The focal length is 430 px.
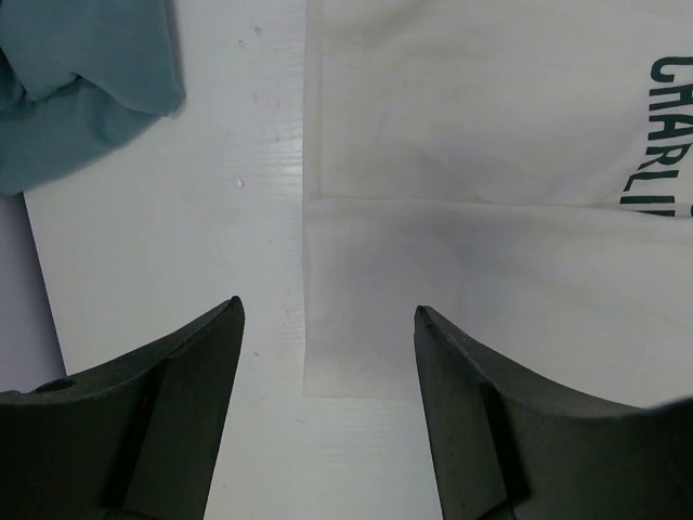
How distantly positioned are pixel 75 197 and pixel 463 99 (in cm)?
25.9

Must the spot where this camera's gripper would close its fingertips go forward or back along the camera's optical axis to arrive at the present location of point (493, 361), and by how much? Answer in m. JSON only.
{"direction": "back", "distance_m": 0.055}

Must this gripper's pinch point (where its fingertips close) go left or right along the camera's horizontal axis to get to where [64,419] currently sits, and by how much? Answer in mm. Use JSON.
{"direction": "left", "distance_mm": 32}

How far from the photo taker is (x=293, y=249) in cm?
27.3

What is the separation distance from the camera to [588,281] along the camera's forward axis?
9.90 inches

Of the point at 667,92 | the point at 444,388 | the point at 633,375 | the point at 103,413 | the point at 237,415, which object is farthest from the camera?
the point at 237,415

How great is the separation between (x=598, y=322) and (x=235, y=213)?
236 mm

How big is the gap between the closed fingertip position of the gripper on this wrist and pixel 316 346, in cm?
14.1

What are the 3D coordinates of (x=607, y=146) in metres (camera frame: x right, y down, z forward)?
(0.148, -0.065, 0.236)

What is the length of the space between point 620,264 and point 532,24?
0.477ft

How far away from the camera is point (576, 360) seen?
26.4 centimetres

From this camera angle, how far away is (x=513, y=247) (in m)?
0.253

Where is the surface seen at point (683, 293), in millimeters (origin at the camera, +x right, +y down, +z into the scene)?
(198, 18, 244)

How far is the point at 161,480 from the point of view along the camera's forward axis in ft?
0.282

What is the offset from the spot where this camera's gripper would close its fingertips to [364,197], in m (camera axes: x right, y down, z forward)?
(0.018, -0.057, 0.111)

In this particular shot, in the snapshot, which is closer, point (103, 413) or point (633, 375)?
point (103, 413)

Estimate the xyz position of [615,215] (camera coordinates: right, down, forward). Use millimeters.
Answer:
(155, -27, 241)

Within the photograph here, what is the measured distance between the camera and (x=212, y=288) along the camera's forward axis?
285 millimetres

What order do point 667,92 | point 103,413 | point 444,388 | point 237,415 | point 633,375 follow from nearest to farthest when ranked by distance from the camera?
point 103,413, point 444,388, point 667,92, point 633,375, point 237,415

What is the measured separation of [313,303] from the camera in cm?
27.9

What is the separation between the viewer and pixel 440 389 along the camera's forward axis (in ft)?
0.355

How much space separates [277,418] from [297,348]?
57 mm

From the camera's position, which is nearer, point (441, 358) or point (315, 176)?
point (441, 358)

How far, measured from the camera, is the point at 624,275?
24.8 cm

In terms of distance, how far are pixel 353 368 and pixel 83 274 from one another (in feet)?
0.656

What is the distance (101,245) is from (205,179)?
9.1 cm

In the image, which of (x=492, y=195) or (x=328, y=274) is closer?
(x=492, y=195)
